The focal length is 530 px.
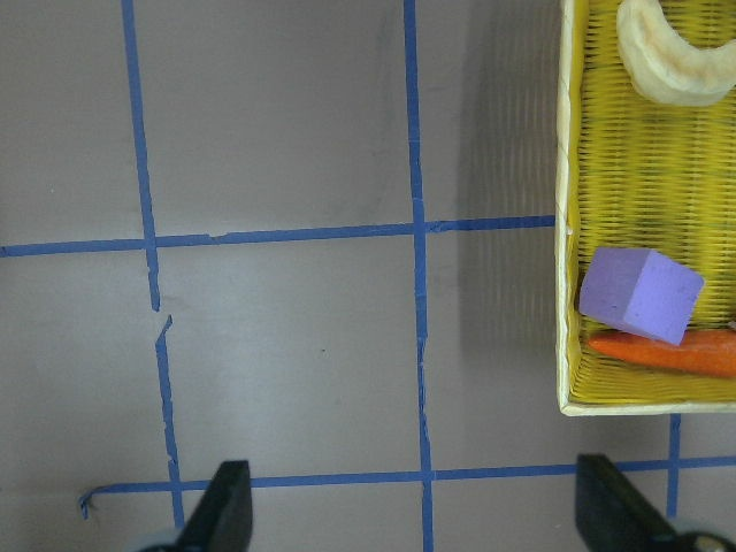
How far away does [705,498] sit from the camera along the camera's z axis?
50.2 centimetres

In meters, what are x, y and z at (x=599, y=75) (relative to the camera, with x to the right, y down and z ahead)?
(0.193, -0.170, 0.446)

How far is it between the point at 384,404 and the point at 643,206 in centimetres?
28.8

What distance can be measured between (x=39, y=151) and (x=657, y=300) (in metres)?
0.528

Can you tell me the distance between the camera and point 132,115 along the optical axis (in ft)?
1.521

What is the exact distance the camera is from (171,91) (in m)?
0.460

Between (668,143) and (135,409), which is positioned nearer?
(668,143)

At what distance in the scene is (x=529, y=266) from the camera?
47.6 centimetres

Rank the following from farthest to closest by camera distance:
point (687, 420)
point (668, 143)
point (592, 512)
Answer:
point (687, 420) → point (668, 143) → point (592, 512)

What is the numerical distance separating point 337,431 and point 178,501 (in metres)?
0.169

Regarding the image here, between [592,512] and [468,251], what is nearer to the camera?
[592,512]

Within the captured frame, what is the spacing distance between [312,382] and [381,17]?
325 millimetres

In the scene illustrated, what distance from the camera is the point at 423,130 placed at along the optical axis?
1.514 ft

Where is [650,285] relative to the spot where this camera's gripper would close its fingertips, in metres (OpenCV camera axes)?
(0.198, -0.052, 0.238)

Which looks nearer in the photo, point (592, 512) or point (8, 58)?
point (592, 512)

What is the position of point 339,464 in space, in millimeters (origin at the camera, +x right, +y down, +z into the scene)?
(-28, 175, 503)

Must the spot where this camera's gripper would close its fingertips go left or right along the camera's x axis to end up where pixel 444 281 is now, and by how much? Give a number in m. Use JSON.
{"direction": "right", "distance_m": 0.055}

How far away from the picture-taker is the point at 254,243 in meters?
0.476

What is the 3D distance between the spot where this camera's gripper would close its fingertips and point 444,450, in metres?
0.359

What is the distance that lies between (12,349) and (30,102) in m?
0.224

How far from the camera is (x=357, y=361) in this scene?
0.490m

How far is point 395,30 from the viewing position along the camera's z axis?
1.478ft

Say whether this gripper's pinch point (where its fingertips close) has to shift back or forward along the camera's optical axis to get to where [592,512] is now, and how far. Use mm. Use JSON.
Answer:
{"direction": "back", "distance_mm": 26}

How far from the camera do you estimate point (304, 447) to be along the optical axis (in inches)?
19.73

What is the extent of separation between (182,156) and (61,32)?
0.145 meters

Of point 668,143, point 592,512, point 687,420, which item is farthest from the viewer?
point 687,420

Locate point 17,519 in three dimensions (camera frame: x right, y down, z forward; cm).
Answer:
(-34.2, 23.5, 51.5)
